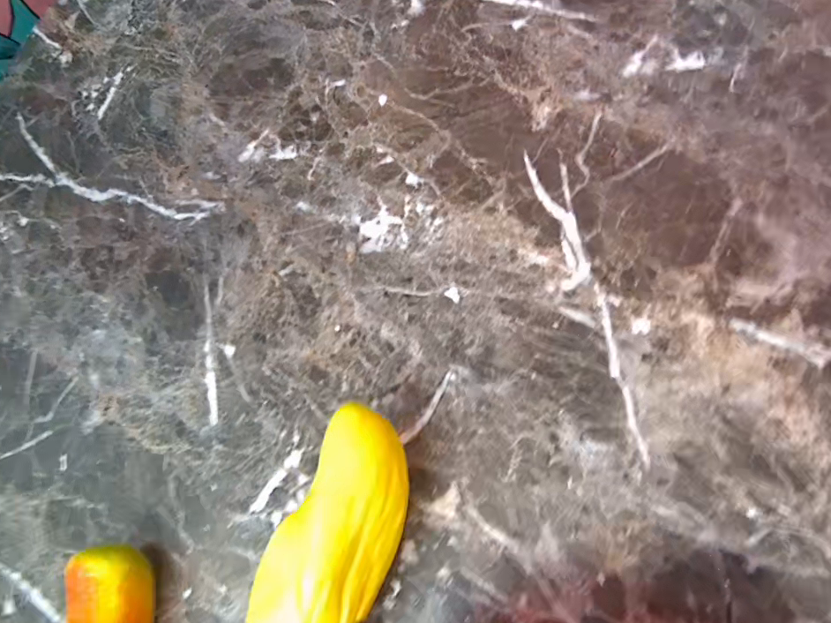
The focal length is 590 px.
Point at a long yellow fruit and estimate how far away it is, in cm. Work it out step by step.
Pixel: (331, 550)
Edges: (273, 533), (380, 586)
Apparent span = √((380 - 273)² + (586 - 533)²) = 119 px
Real span ≈ 5.5 cm
Distance from the camera = focal length × real span / apparent span = 590 × 5.5 / 119 = 27.3 cm
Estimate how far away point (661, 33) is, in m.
0.340
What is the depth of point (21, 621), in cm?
34.3
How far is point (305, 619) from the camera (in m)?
0.259
